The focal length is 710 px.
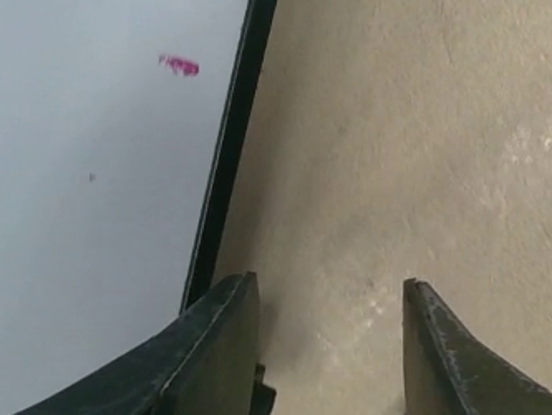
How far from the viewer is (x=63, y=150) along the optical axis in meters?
0.136

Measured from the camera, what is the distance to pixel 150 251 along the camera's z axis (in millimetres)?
149

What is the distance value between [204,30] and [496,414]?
89 mm

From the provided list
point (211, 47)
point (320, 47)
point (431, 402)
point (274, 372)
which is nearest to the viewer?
point (431, 402)

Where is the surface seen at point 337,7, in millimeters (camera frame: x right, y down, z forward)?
(15, -47, 167)

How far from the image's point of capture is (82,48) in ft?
0.427

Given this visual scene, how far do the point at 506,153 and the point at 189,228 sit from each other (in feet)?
0.266

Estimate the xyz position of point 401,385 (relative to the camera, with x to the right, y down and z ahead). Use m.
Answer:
(0.035, 0.049, 0.197)

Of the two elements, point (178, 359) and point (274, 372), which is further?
point (274, 372)

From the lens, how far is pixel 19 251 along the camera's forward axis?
0.141 metres

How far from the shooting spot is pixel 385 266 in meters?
0.187

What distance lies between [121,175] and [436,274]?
0.088 metres

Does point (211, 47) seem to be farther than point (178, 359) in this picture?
Yes

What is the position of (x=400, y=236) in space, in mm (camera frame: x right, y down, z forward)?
(33, 8, 184)

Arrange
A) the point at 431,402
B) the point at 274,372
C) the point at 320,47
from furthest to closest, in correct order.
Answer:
the point at 274,372 > the point at 320,47 > the point at 431,402

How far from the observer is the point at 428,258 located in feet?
0.606

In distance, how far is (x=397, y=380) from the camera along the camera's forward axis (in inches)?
7.74

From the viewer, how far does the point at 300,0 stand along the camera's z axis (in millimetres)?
167

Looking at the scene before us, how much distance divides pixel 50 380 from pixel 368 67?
0.323ft

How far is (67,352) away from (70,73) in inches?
2.25

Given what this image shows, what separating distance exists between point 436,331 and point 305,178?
0.080 metres

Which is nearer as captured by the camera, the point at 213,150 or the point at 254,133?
the point at 213,150

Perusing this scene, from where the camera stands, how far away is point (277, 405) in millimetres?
202
